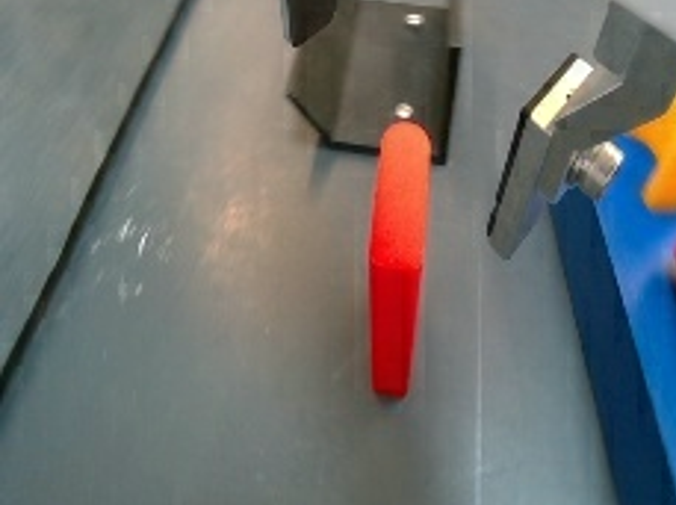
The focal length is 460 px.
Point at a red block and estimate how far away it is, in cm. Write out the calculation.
Position in the image: (402, 187)
Edges: (369, 257), (422, 261)
Span in pixels = √((422 - 369)² + (261 - 257)²) = 53 px
Physical span ≈ 1.9 cm
Depth = focal length × physical span / span in pixels = 460 × 1.9 / 53 = 16.5 cm
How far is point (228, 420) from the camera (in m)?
0.238
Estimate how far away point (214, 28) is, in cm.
38.0
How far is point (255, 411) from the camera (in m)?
0.240
